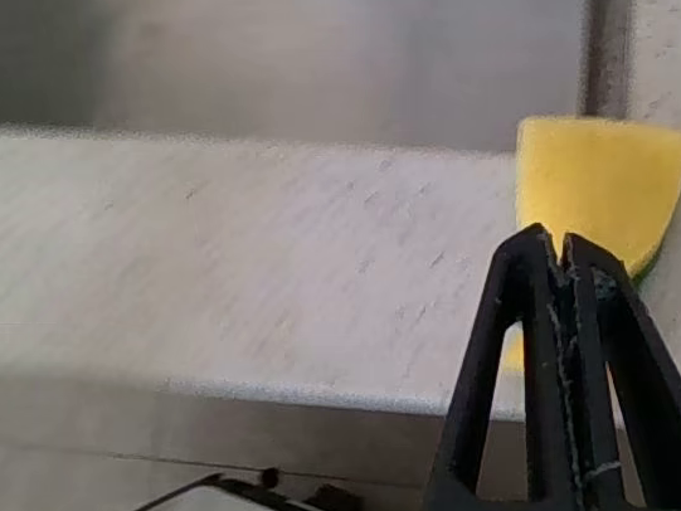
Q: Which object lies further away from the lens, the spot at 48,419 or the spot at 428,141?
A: spot at 48,419
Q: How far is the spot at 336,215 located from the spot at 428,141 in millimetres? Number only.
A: 255
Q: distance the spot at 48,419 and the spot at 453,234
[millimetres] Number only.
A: 1176
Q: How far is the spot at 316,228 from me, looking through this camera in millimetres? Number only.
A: 326
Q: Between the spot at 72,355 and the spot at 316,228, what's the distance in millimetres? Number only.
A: 110
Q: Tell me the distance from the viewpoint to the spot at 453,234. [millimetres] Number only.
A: 309
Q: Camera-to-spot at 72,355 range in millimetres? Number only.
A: 343
